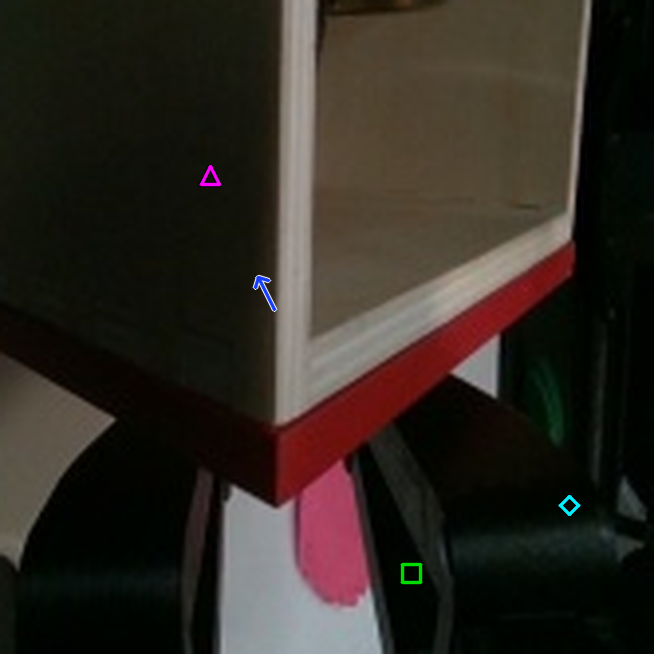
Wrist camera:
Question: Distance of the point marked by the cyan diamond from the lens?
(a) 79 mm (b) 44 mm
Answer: a

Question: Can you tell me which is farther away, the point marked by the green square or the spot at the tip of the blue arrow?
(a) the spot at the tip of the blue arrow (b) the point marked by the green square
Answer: b

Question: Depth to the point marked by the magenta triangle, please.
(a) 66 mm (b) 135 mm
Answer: a

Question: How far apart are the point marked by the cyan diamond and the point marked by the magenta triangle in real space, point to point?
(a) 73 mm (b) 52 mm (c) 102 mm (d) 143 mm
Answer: b

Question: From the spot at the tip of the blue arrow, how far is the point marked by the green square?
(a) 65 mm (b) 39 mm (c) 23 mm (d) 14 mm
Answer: a

